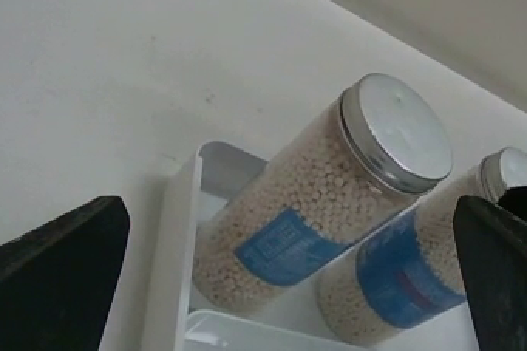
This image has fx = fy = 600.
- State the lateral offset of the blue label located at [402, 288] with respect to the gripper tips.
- Best guess: 5.7 cm right.
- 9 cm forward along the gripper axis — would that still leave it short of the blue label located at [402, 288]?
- No
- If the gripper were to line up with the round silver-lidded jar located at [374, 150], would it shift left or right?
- Right, that's it.
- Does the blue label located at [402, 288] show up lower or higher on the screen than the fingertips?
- In the photo, the blue label located at [402, 288] appears lower than the fingertips.
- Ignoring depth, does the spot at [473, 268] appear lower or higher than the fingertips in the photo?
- The spot at [473, 268] is lower in the photo.
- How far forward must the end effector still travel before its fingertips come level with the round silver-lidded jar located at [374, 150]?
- Still 7.2 cm.
